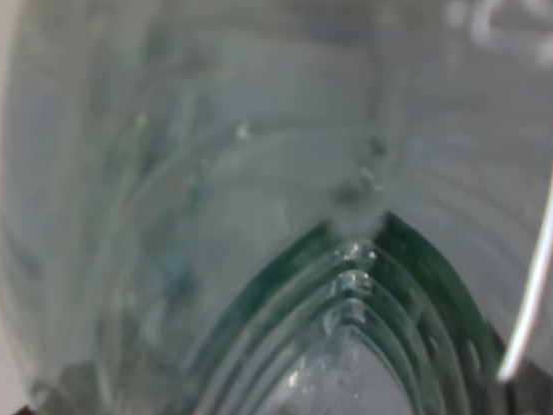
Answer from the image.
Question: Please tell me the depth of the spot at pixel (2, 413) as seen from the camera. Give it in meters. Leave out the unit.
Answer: 0.268

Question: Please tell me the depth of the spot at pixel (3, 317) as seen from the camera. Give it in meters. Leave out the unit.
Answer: 0.238

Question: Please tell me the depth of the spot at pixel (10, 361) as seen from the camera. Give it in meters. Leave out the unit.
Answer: 0.256

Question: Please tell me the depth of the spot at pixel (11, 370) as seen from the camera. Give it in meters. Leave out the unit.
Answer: 0.259

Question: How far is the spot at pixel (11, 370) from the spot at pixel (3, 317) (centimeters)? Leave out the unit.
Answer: 3.5

